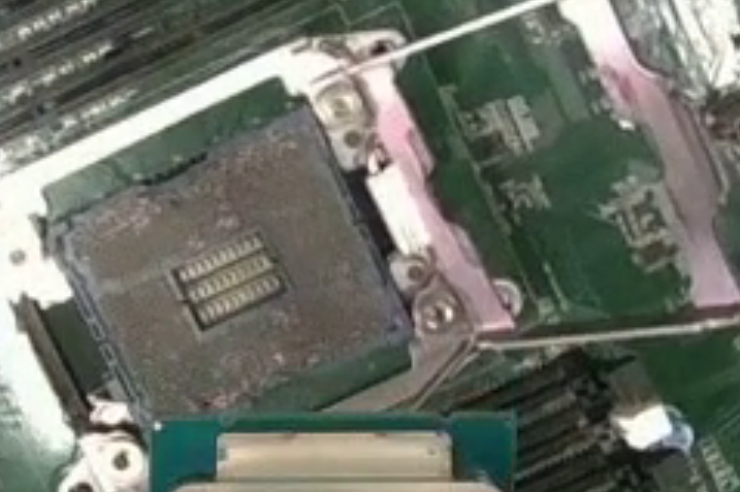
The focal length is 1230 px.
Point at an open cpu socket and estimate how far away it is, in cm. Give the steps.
Pixel: (224, 273)
Edge pixels: (115, 345), (367, 226)
Size in the image = √((367 - 115)² + (345 - 226)²) = 279 px
Physical size ≈ 5.6 cm
Distance = focal length × physical size / size in the image = 1230 × 5.6 / 279 = 24.7 cm
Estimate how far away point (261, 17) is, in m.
0.242
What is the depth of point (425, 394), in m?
0.253
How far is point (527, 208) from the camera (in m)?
0.249
